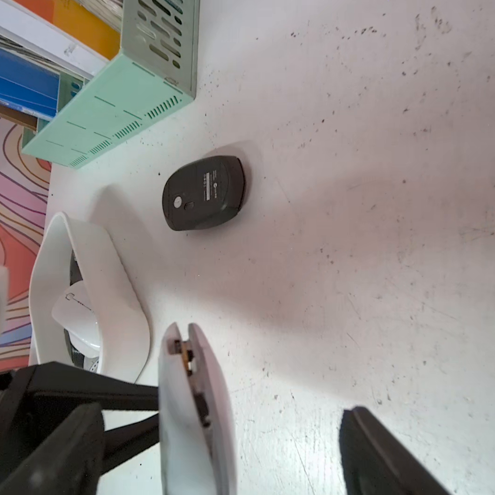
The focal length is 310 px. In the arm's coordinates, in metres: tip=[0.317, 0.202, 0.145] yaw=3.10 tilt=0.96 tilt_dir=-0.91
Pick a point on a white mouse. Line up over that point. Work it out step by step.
White mouse: at (72, 310)
Spot straight below the gripper: (377, 374)
Gap right in the image ≈ -0.299 m
Gap up in the image ≈ 0.038 m
Image right, in the arm's axes = (cos(yaw), sin(yaw)) = (cos(3.10), sin(3.10)) = (-0.999, 0.042)
Image up, in the arm's axes = (-sin(yaw), cos(yaw)) = (-0.042, -0.999)
Move = gap right × image right + gap up × image up = -0.299 × (-0.999, 0.042) + 0.038 × (-0.042, -0.999) = (0.297, -0.051) m
Target = tip + move = (0.317, 0.202) + (0.297, -0.051) = (0.614, 0.151) m
Length of the move = √(0.297² + (-0.051)²) = 0.301 m
Lined up before moving (within 0.02 m)? 0.301 ≥ 0.02, so no
